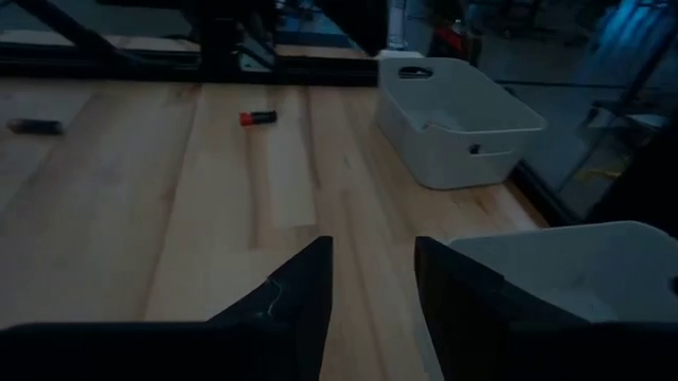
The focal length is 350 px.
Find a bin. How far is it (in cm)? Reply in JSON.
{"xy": [477, 112], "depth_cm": 46.9}
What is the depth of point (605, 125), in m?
2.42
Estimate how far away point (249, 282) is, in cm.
27.3
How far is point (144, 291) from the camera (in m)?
0.26
